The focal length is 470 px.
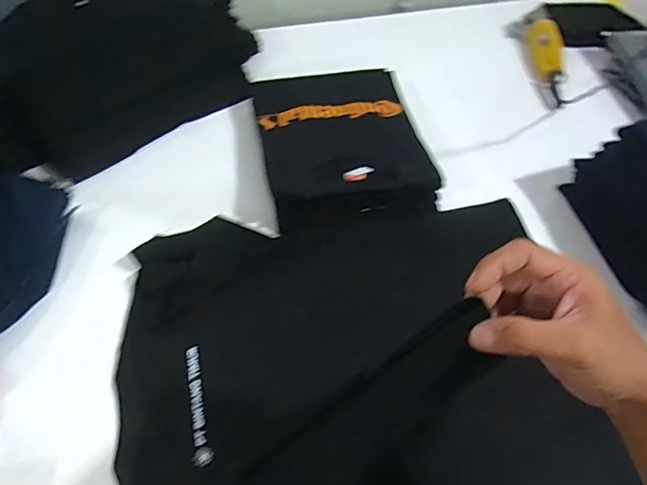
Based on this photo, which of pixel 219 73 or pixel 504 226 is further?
pixel 219 73

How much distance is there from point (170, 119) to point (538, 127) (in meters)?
0.82

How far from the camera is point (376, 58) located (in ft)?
4.33

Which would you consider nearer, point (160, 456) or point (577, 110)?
point (160, 456)

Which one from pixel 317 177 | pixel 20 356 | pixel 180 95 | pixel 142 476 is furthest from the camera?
pixel 180 95

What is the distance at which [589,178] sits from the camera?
875 millimetres

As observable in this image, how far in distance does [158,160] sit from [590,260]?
0.79 metres

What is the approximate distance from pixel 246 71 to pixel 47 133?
1.376ft

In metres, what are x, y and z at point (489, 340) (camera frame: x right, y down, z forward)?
(0.108, 0.064, 0.307)

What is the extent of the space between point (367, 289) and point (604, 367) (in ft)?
1.71

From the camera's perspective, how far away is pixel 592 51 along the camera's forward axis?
112.7 cm

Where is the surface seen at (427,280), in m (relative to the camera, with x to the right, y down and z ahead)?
(0.180, 0.066, 0.821)

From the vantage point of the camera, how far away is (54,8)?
0.92m

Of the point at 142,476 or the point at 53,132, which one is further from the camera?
the point at 53,132

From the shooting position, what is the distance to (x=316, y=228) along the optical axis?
0.80 meters

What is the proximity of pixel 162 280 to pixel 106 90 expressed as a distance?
1.544 feet

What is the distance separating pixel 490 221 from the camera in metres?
0.85

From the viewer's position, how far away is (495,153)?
1062mm

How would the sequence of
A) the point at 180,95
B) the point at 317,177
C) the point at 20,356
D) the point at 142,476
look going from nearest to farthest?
the point at 142,476 → the point at 20,356 → the point at 317,177 → the point at 180,95

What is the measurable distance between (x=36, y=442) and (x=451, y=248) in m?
0.68

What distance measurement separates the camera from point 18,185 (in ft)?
2.68

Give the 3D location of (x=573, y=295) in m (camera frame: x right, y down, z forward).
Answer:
(0.163, 0.035, 0.308)

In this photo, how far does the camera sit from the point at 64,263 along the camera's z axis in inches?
29.42
